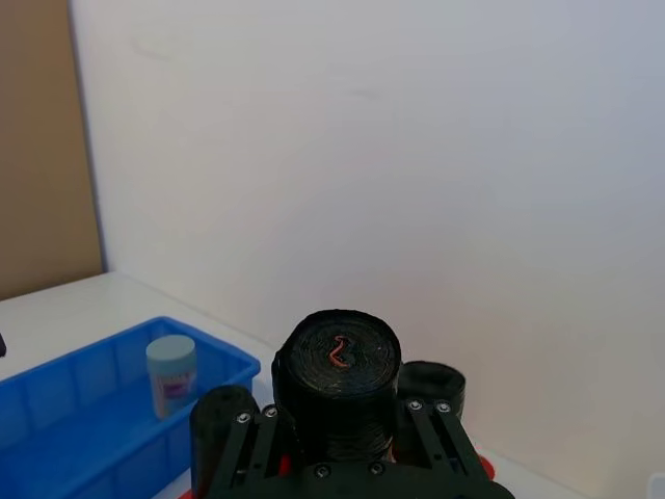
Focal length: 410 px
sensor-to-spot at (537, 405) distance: 0.388 m
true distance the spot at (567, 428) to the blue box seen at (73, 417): 0.503 m
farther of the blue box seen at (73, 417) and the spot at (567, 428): the blue box seen at (73, 417)
